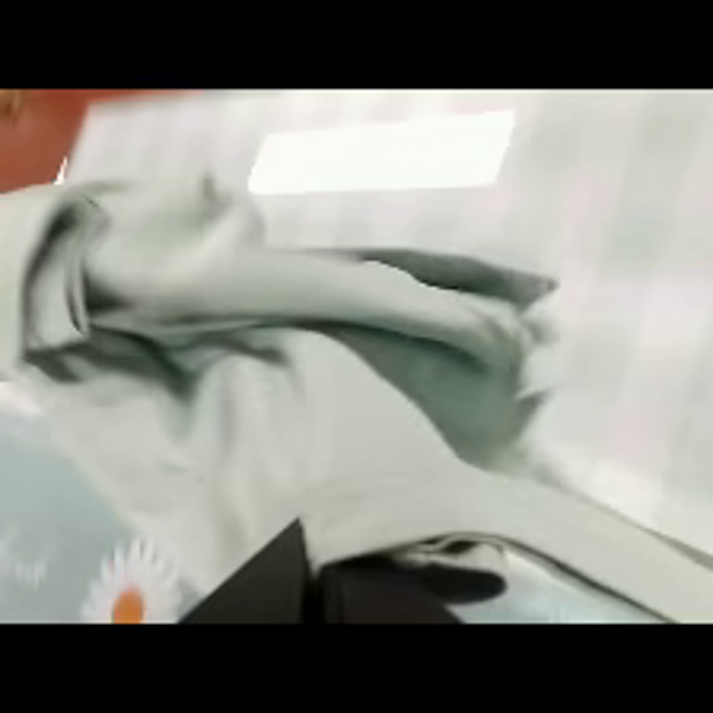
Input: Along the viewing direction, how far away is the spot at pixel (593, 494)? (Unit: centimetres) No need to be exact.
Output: about 45 centimetres
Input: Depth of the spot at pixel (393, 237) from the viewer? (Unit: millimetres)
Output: about 600 millimetres
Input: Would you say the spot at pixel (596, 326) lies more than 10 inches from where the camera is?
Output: yes
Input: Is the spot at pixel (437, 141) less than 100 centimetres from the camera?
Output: yes
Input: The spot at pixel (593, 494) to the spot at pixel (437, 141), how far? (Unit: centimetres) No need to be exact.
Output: about 32 centimetres
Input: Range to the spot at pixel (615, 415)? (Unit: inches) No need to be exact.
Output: about 18 inches
